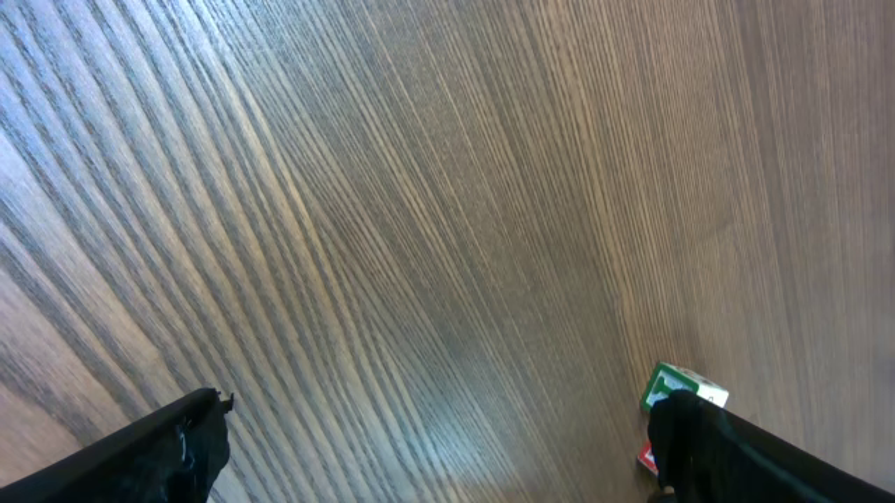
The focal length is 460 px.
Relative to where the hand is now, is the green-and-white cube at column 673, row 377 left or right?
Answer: I'd say right.
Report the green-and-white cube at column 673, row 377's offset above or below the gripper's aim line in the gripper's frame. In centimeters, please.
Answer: It's 11.1 cm down.
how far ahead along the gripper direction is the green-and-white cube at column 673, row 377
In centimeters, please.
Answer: Approx. 13.6 cm.
